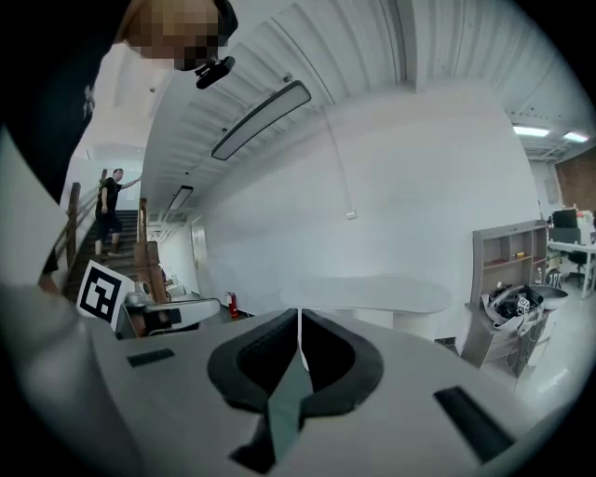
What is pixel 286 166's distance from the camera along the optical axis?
1534 mm

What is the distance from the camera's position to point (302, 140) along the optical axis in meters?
1.411

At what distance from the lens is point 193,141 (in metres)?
1.353

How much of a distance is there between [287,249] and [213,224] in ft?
6.079

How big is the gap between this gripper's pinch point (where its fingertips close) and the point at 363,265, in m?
1.206

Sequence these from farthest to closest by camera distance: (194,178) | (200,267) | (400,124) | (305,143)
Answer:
(200,267), (194,178), (305,143), (400,124)

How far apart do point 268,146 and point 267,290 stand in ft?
6.356

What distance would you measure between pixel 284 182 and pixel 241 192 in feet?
2.714

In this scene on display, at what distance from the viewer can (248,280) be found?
202.0cm

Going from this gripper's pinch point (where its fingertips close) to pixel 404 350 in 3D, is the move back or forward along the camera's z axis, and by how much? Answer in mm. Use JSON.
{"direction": "back", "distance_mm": 60}

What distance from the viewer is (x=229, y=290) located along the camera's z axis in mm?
2354

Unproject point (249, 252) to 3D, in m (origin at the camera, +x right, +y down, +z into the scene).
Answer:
(-0.720, 0.195, 1.952)

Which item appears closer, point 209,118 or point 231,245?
point 209,118

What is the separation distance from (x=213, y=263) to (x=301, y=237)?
85.65 inches

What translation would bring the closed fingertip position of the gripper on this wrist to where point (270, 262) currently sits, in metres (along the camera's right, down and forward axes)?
(-0.354, 0.247, 1.629)

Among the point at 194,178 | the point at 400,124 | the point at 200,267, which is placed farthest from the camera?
the point at 200,267

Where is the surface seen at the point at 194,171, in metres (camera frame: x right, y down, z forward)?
(-1.839, -1.168, 1.992)

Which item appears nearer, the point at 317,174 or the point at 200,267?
the point at 317,174

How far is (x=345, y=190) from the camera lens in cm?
120.4

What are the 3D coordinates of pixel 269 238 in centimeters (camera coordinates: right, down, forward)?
(-36.8, -0.5, 172.3)

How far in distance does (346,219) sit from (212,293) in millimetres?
3177

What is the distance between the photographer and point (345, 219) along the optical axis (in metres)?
1.222

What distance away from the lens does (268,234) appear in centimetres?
172.4

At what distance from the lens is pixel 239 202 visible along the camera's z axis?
2.020m

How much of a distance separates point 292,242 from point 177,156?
2111 mm

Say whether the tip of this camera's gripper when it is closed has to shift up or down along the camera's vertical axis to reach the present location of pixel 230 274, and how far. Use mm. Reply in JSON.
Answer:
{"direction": "down", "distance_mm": 574}
